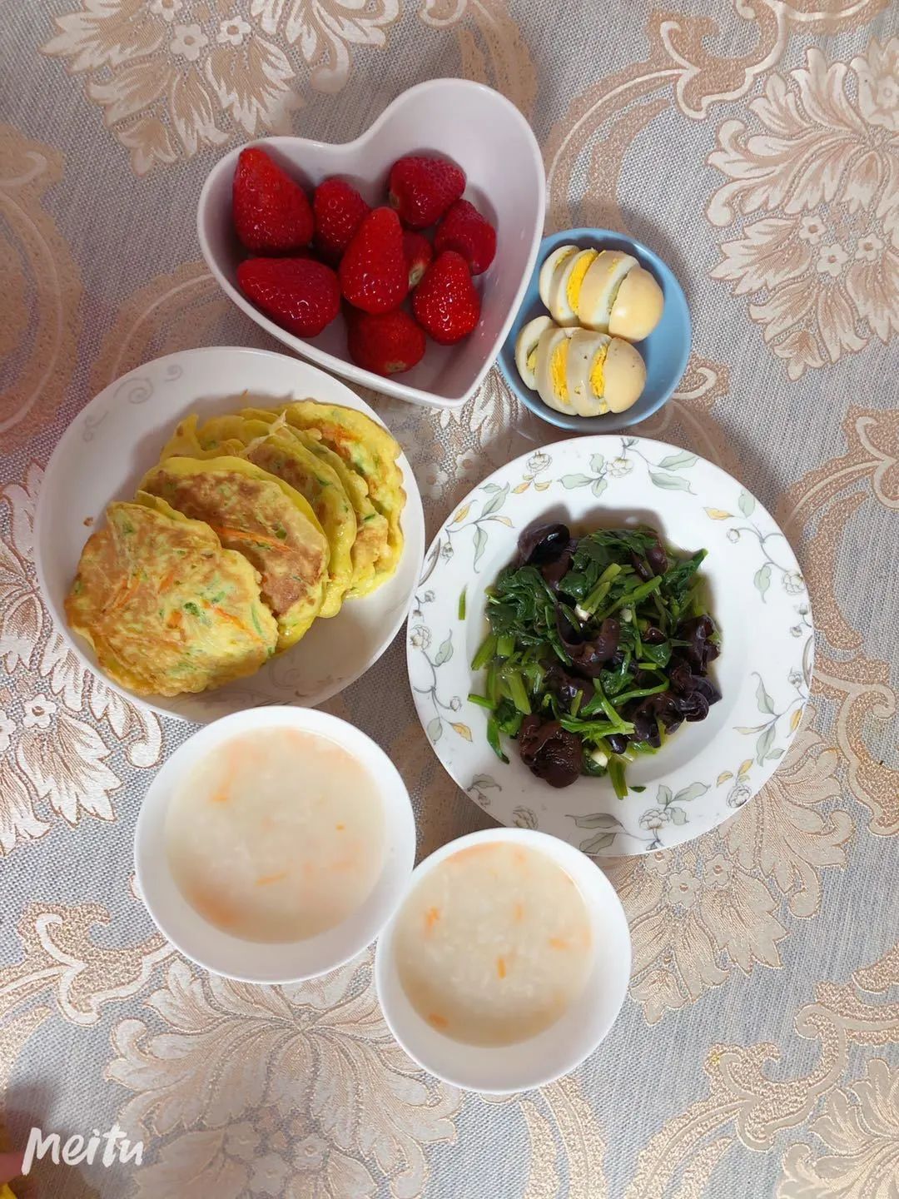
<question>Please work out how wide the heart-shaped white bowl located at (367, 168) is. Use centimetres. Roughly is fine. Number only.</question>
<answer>16</answer>
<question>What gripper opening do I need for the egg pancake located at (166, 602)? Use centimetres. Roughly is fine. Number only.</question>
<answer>10</answer>
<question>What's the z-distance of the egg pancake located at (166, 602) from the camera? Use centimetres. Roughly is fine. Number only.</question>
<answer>55</answer>
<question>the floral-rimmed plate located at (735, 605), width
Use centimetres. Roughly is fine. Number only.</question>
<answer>21</answer>
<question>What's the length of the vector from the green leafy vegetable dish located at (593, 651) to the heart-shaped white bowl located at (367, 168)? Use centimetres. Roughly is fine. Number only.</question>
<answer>26</answer>
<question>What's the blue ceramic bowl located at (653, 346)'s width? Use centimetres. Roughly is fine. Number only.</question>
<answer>10</answer>
